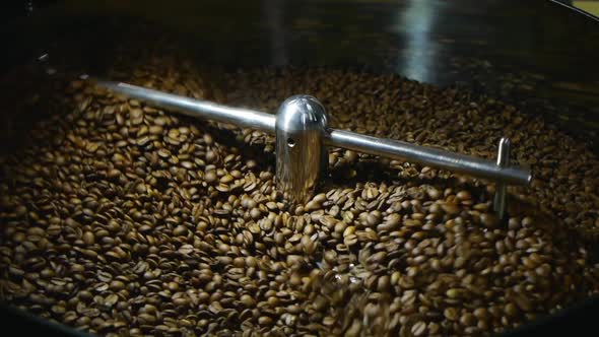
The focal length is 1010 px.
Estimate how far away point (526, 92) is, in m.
0.86
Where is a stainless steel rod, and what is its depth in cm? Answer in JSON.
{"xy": [330, 135], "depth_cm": 73.5}
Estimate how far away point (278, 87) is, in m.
0.94
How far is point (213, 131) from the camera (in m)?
0.81
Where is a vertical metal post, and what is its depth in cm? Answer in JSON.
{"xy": [300, 147], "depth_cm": 73.3}
